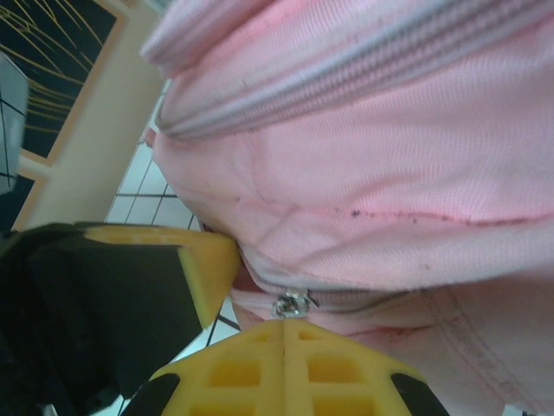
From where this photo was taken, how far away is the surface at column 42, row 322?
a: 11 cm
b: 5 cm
a: 11 cm
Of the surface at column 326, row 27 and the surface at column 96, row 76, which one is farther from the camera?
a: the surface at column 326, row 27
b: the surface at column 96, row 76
b: the surface at column 96, row 76
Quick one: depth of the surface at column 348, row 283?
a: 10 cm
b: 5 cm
a: 10 cm
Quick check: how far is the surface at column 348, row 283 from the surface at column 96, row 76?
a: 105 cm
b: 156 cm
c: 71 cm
c: 71 cm
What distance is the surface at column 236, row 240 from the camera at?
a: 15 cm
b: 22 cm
a: 15 cm
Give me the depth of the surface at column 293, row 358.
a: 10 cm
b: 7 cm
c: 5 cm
b: 7 cm
